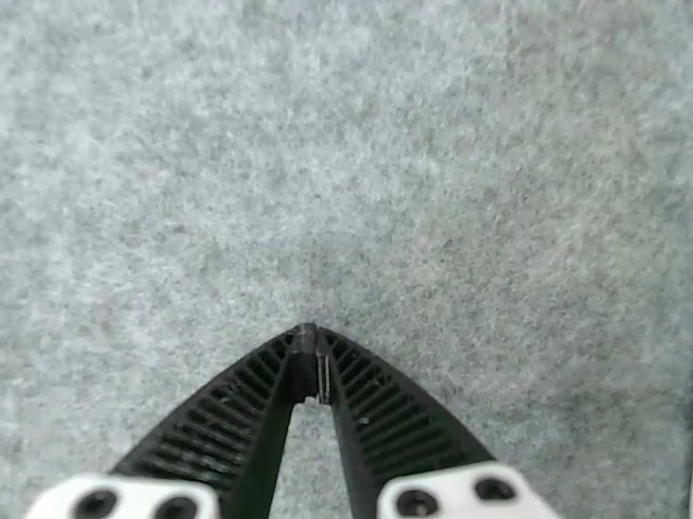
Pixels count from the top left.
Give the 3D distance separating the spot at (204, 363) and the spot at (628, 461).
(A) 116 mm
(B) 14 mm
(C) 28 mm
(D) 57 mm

A

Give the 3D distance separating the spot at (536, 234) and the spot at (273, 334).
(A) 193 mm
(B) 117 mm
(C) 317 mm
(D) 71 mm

D

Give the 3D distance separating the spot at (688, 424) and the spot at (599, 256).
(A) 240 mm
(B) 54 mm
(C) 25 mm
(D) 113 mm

B

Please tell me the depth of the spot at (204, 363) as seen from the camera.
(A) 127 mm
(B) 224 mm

A

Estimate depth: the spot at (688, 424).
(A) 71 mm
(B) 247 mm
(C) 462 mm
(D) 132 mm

D

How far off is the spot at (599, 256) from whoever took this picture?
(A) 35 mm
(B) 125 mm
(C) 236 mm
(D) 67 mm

B

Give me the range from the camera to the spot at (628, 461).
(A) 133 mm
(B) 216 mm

A

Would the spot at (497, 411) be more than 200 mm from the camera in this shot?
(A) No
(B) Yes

A

